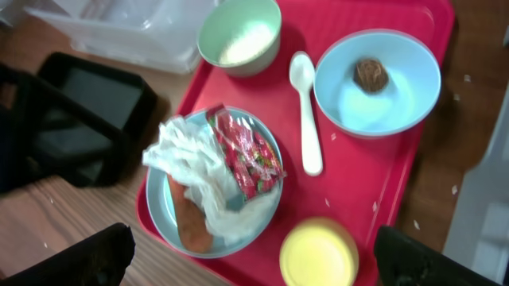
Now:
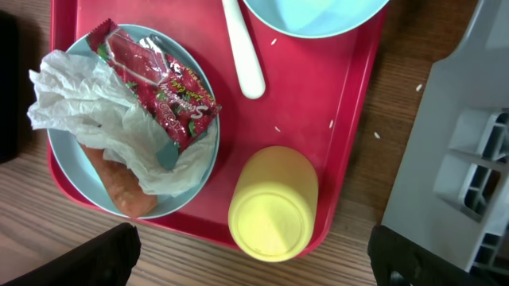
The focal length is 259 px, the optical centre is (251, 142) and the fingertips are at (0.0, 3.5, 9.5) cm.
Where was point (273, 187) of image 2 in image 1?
[322, 230]
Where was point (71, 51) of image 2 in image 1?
[189, 119]
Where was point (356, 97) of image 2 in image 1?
[397, 187]
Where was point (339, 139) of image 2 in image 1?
[381, 221]
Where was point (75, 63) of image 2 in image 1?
[188, 127]
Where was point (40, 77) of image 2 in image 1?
[167, 130]
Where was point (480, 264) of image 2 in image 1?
out of view
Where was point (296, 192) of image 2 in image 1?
[341, 239]
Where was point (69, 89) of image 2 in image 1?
[182, 141]
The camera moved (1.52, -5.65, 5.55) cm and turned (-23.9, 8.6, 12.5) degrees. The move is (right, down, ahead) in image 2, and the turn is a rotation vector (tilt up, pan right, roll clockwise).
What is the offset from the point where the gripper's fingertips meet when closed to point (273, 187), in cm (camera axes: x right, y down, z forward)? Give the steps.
Match in image 1: (322, 230)
Lens distortion: small
Without the rotation = (322, 230) rotated by (23.9, -8.6, -12.5) degrees = (284, 106)
Disparity in y = 106 - 187 = -81 px
Pixels from centre = 106 - 142 = -36 px
Depth = (focal length * move down - pixels from centre * move ahead) / disparity = (259 * (-5.65) - (-36) * 5.55) / (-81) = (-1463.35 - (-199.8)) / (-81) = -1263.55 / (-81) = 15.6 cm
Right of the camera = (x - centre x) * depth / focal length = (273 - 251) * 15.6 / 259 = 1.3 cm
Down from the camera = (y - centre y) * depth / focal length = (187 - 142) * 15.6 / 259 = 2.7 cm
Offset = (right, down, depth) - fingertips = (1.3, 2.7, 15.6) - (0.0, 3.5, 9.5) = (1.3, -0.8, 6.1) cm
If I closed now, would that point be between the fingertips? no
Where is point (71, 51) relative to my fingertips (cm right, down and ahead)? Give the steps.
Match in image 1: (189, 119)
Lens distortion: small
Without the rotation = (189, 119) rotated by (23.9, -8.6, -12.5) degrees = (117, 17)
Disparity in x = 117 - 71 = 46 px
Pixels from centre = 117 - 251 = -134 px
Depth = (focal length * move right - pixels from centre * move ahead) / disparity = (259 * 1.52 - (-134) * 5.55) / 46 = (393.68 - (-743.7)) / 46 = 1137.38 / 46 = 24.7 cm
Right of the camera: about -17.4 cm
Down from the camera: about -8.9 cm
Offset = (right, down, depth) - fingertips = (-17.4, -8.9, 24.7) - (0.0, 3.5, 9.5) = (-17.4, -12.4, 15.2) cm
If I closed now, would that point be between the fingertips? no
